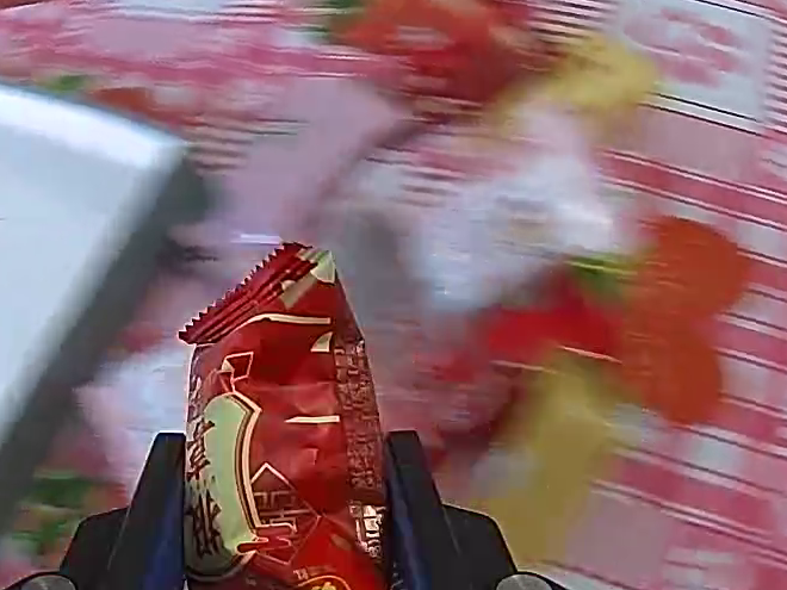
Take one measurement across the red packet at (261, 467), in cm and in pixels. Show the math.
Real size ≈ 3.0 cm
Endpoints: (186, 474), (383, 456)
Size in the image = √((383 - 186)² + (474 - 456)²) = 198 px
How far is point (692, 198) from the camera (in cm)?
22.6
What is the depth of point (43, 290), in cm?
29.0
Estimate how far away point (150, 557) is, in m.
0.087
